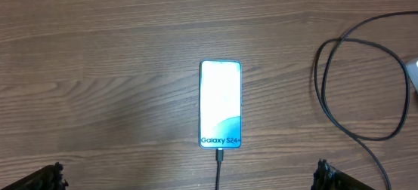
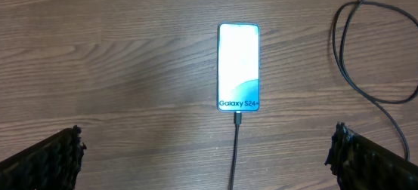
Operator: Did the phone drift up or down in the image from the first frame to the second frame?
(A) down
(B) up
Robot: B
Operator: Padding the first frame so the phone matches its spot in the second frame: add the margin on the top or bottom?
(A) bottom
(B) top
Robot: A
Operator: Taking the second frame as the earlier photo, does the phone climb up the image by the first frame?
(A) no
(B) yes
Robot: A
